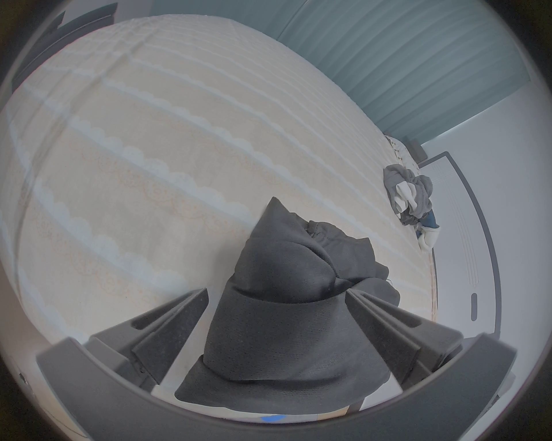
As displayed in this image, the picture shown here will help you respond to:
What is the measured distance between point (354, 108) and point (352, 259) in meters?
0.968

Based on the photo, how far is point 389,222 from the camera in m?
0.341

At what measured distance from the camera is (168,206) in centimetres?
10.3

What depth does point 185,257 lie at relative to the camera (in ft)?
0.328

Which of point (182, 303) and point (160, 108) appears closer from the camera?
point (182, 303)

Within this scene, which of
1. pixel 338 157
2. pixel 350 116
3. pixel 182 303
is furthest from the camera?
pixel 350 116

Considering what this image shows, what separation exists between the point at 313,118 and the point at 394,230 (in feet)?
1.181

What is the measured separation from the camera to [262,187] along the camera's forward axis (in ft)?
0.512

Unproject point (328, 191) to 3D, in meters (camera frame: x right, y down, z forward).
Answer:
(0.080, -0.044, 0.218)

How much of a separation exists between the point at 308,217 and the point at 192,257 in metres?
0.132

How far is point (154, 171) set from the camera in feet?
0.337

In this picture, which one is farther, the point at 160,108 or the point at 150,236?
the point at 160,108

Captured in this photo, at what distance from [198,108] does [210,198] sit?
0.125m

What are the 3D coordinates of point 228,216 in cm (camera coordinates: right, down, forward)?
(-4.1, -0.3, 12.8)

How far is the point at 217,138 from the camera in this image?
14.4cm

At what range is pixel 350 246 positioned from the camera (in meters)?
0.187

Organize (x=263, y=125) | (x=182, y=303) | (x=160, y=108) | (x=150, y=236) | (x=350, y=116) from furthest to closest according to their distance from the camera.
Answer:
(x=350, y=116) > (x=263, y=125) > (x=160, y=108) > (x=150, y=236) > (x=182, y=303)

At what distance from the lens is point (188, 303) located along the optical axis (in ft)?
0.229

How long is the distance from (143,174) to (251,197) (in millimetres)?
102

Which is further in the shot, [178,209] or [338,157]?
[338,157]

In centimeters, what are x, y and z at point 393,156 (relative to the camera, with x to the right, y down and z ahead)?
(79.8, -43.8, 79.9)

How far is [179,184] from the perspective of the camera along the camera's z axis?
112 millimetres

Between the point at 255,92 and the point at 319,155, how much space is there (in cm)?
16.2
